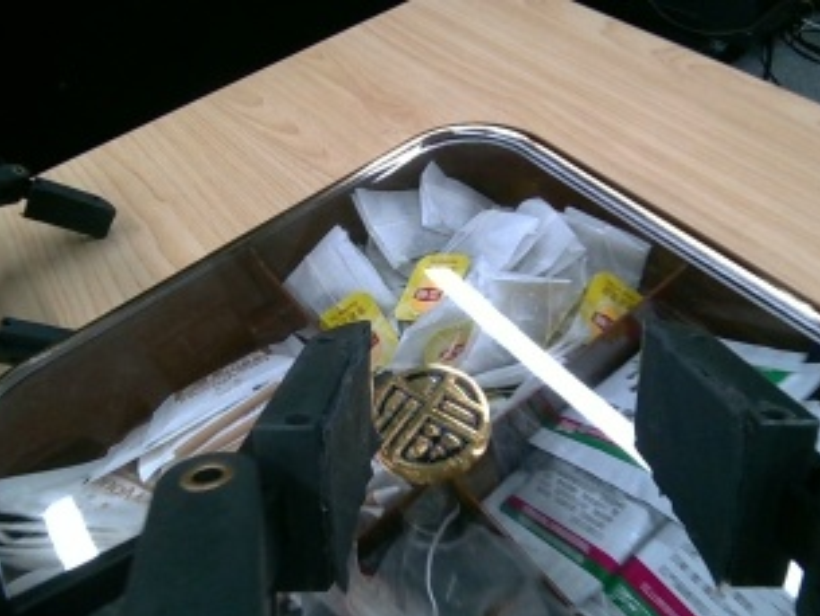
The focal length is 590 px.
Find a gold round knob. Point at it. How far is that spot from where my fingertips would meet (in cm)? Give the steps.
Where the fingertips would meet: at (502, 356), depth ≈ 11.2 cm
Gold round knob: at (428, 426), depth ≈ 15.3 cm
Ahead = object depth - fingertip depth = 15.3 - 11.2 = 4.1 cm
Right of the fingertips ≈ -1.6 cm
Down from the fingertips ≈ 2.1 cm
Total distance = √(ahead² + right² + down²) = √(4.1² + (-1.6)² + 2.1²) = 4.9 cm
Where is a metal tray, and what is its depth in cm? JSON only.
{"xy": [746, 289], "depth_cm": 20.5}
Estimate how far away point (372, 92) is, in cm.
40.2
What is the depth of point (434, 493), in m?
0.178
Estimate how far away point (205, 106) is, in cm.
40.9
